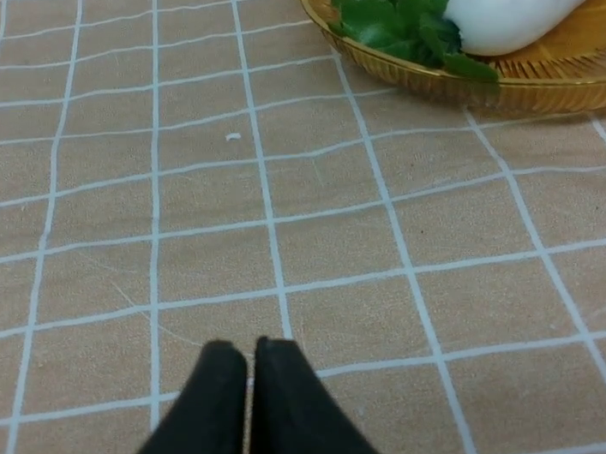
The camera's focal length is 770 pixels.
Prompt: What is the true 3D distance from point <484, 318> to point <57, 3>, in millimetres?
Response: approximately 346 mm

Prompt: Of point <64, 40> and point <313, 326>, which lies nearer to the camera?
Response: point <313, 326>

Prompt: which one closer to camera, point <141, 294> or point <57, 3>?
Response: point <141, 294>

Prompt: How far do you reckon point <64, 40> is from point <474, 41>, in millimetres?
Response: approximately 235 mm

Prompt: For this image, determine the depth of point <60, 286>. Measure in millimetres.
Response: approximately 302 mm

Prompt: Which of point <484, 318> and point <474, 41> is the camera farther from?
Response: point <474, 41>

Prompt: Let me check the distance from point <60, 286> to point <313, 326>. Measure in millimetres.
Response: approximately 104 mm

